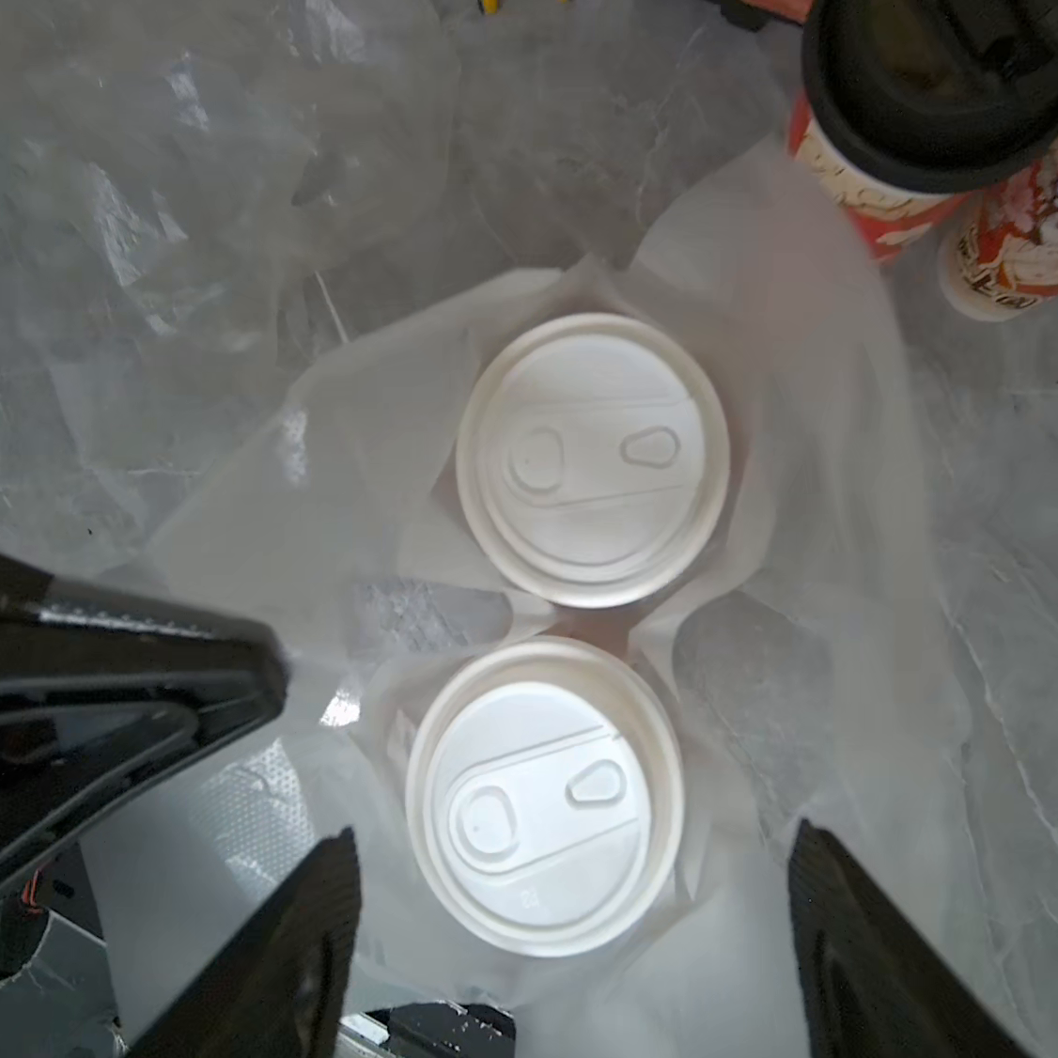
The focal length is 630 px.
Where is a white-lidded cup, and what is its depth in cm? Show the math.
Pixel: (547, 755)
Opposite edges: (409, 824), (682, 772)
Apparent span = √((682 - 409)² + (824 - 772)²) = 278 px
Physical span ≈ 8.6 cm
Depth = focal length × physical span / apparent span = 630 × 8.6 / 278 = 19.5 cm
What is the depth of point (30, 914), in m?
0.388
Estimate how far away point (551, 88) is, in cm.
38.9
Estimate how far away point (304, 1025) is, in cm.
8.5
